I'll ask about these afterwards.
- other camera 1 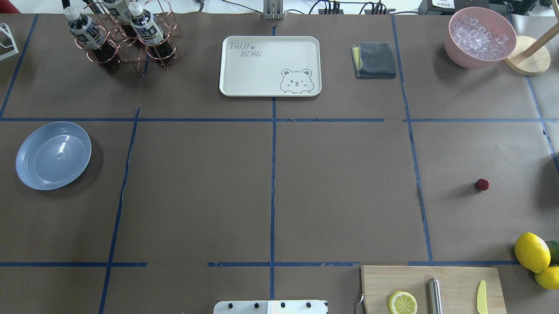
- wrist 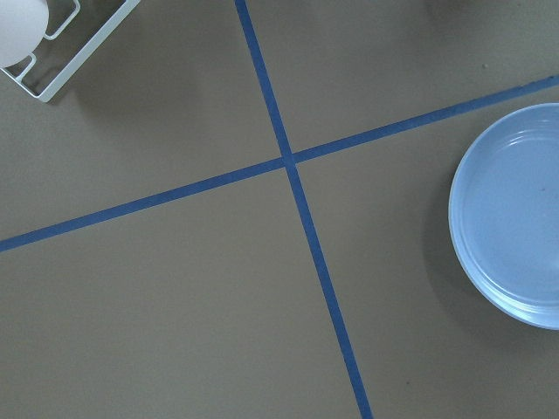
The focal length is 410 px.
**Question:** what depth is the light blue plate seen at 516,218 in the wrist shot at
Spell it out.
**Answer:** thirty-eight centimetres

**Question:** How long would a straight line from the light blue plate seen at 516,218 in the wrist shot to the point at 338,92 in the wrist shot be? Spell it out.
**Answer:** twenty centimetres

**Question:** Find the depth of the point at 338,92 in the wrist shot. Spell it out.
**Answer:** thirty-eight centimetres

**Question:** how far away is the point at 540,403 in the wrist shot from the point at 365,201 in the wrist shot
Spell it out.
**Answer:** twenty-five centimetres

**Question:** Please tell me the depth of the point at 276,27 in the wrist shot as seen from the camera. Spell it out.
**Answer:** thirty-nine centimetres

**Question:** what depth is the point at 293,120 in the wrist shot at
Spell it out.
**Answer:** thirty-eight centimetres

